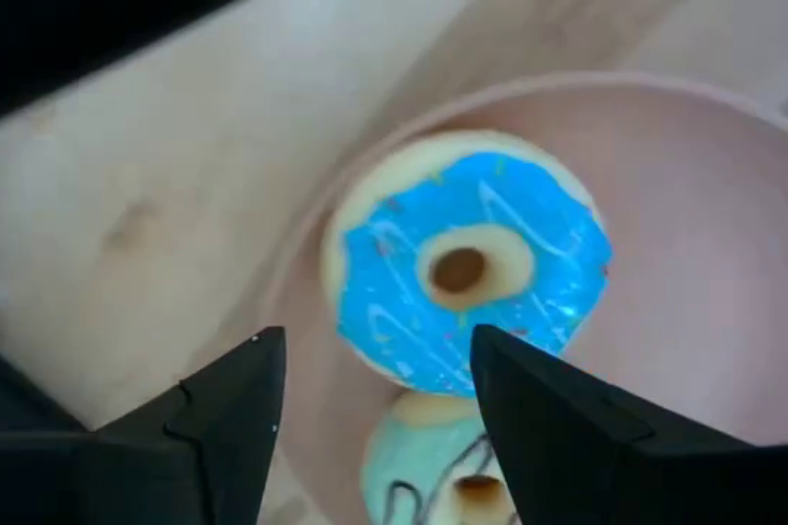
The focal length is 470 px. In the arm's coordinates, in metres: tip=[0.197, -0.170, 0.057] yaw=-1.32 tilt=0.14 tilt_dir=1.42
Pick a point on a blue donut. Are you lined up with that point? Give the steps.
Blue donut: pixel (467, 270)
Going straight down, the gripper lands at: (386, 307)
Error right in the picture ≈ 0.022 m
Error up in the picture ≈ 0.011 m
Picture right, in the arm's axes = (cos(yaw), sin(yaw)) = (cos(-1.32), sin(-1.32)) = (0.248, -0.969)
Picture up, in the arm's axes = (-sin(yaw), cos(yaw)) = (0.969, 0.248)
Move = error right × picture right + error up × picture up = 0.022 × (0.248, -0.969) + 0.011 × (0.969, 0.248) = (0.016, -0.019) m
Target = tip + move = (0.197, -0.170) + (0.016, -0.019) = (0.213, -0.189) m
Length of the move = √(0.016² + (-0.019)²) = 0.025 m
Lined up (within 0.02 m)? 0.025 ≥ 0.02, so no
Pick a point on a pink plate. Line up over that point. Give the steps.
Pink plate: pixel (686, 219)
Going straight down, the gripper lands at: (386, 307)
Error right in the picture ≈ 0.090 m
Error up in the picture ≈ 0.022 m
Picture right, in the arm's axes = (cos(yaw), sin(yaw)) = (cos(-1.32), sin(-1.32)) = (0.248, -0.969)
Picture up, in the arm's axes = (-sin(yaw), cos(yaw)) = (0.969, 0.248)
Move = error right × picture right + error up × picture up = 0.090 × (0.248, -0.969) + 0.022 × (0.969, 0.248) = (0.044, -0.082) m
Target = tip + move = (0.197, -0.170) + (0.044, -0.082) = (0.241, -0.252) m
Length of the move = √(0.044² + (-0.082)²) = 0.093 m
Lined up before the move (within 0.02 m)? 0.093 ≥ 0.02, so no
